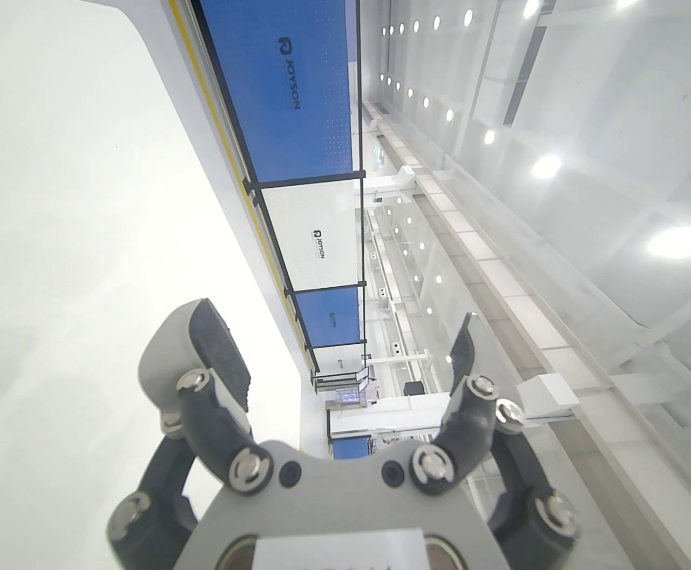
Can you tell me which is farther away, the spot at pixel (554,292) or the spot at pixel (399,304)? The spot at pixel (399,304)
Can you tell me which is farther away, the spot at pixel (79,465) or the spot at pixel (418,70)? The spot at pixel (418,70)
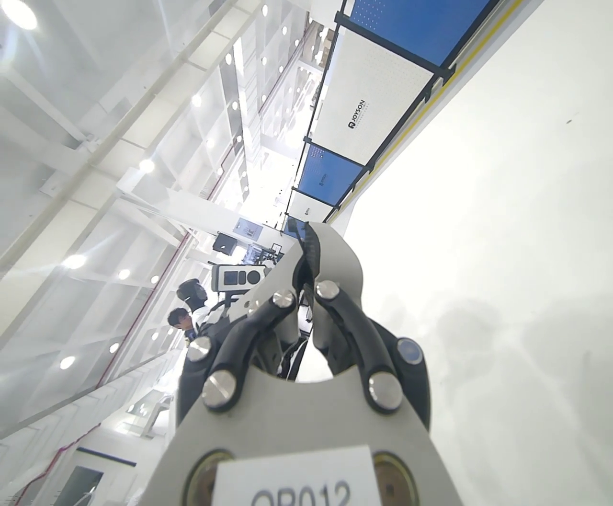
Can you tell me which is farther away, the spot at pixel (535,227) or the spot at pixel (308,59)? The spot at pixel (308,59)
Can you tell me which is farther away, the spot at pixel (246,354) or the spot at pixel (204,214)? The spot at pixel (204,214)
